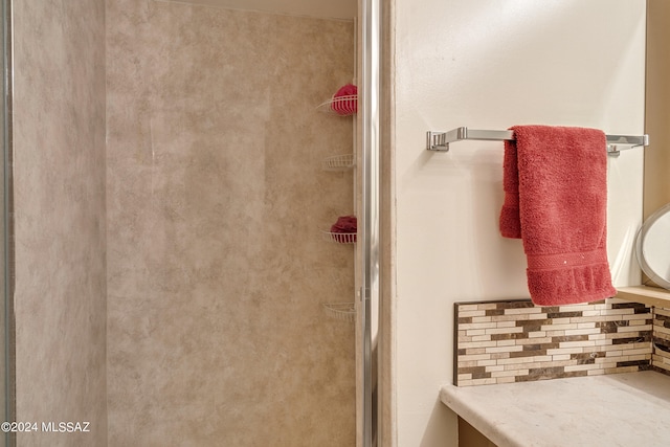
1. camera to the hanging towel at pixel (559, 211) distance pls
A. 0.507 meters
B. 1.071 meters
B
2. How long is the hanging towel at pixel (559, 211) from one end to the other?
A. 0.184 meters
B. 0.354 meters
B
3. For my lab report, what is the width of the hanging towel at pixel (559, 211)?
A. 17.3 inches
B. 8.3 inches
B
